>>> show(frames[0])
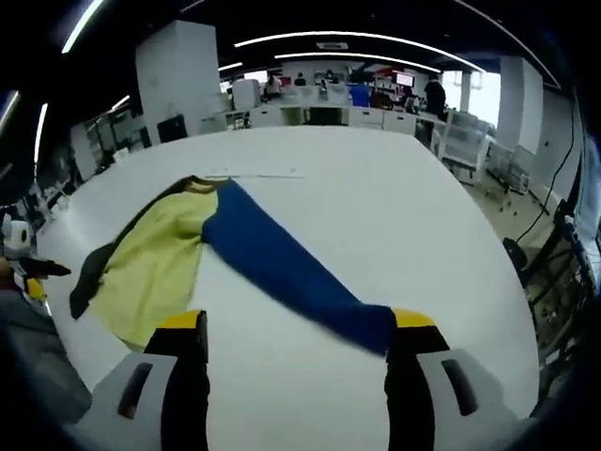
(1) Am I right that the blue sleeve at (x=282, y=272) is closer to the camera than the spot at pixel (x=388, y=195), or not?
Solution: Yes.
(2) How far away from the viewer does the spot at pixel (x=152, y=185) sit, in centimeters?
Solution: 52.2
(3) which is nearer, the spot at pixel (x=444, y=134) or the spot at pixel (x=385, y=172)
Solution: spot at pixel (x=385, y=172)
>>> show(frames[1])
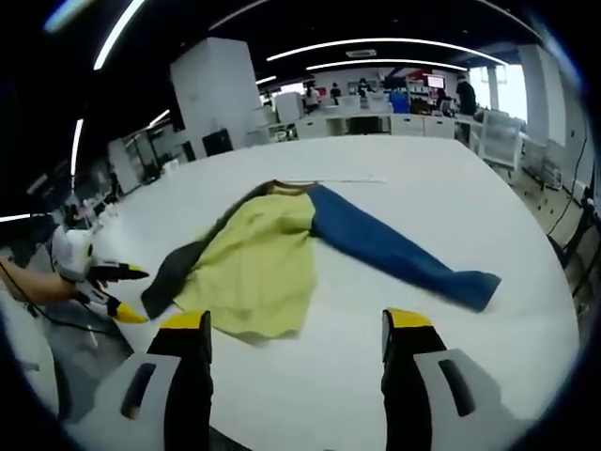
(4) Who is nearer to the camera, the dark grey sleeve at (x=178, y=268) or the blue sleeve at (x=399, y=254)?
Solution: blue sleeve
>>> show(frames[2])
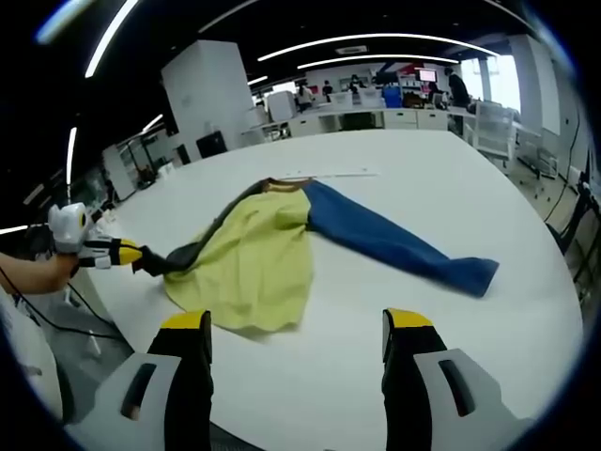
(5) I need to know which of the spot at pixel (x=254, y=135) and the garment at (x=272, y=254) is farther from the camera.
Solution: spot at pixel (x=254, y=135)
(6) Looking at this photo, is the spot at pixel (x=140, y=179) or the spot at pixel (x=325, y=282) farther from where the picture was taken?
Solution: spot at pixel (x=140, y=179)
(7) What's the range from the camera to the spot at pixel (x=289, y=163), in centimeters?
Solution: 70.1
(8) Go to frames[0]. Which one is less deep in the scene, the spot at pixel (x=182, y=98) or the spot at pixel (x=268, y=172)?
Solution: spot at pixel (x=268, y=172)
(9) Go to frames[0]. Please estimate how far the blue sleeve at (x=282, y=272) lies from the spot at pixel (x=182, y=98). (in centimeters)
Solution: 318.5
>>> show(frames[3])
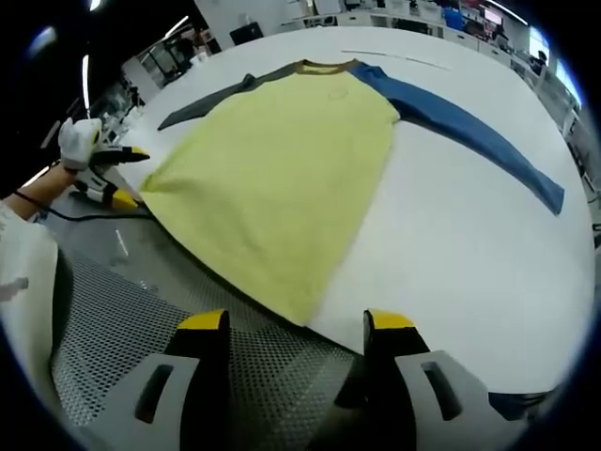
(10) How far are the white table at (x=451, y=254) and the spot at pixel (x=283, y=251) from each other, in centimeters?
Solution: 14.2
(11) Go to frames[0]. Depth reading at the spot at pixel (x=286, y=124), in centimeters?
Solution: 228.1
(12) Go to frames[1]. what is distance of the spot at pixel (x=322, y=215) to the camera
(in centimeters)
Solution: 36.9
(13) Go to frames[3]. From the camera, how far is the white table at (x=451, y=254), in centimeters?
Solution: 12.4
